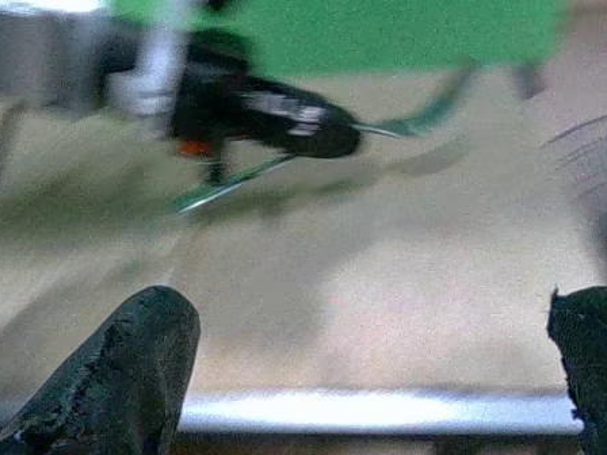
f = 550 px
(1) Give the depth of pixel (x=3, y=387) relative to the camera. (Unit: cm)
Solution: Approximately 25.3 centimeters
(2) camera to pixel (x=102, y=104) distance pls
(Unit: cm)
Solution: Approximately 27.2 centimeters
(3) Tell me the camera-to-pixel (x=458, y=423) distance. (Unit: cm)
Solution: Approximately 20.9 centimeters
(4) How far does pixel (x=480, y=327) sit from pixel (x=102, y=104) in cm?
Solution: Approximately 20.7 centimeters
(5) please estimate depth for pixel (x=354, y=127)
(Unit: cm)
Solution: Approximately 29.9 centimeters
